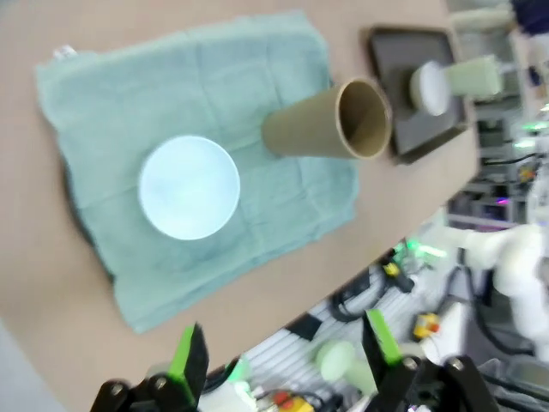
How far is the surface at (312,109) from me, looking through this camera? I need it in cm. 33.1 centimeters.
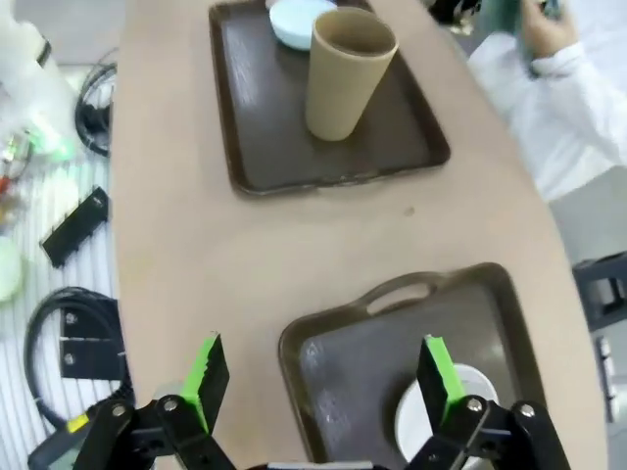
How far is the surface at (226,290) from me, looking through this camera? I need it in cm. 36.4 centimeters.
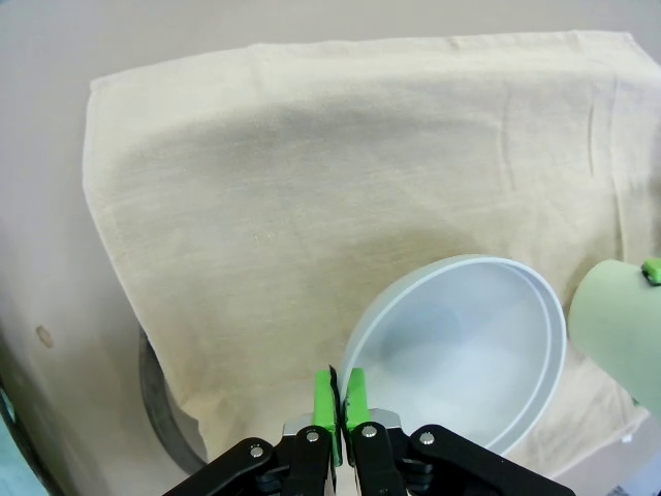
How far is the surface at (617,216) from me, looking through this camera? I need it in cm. 22.7 centimeters.
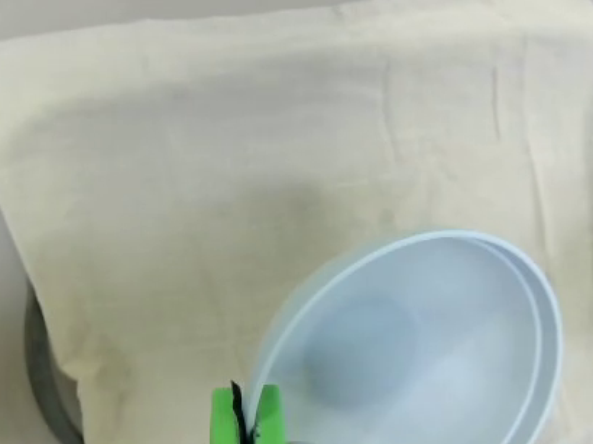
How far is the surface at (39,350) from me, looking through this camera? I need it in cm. 26.3 centimeters.
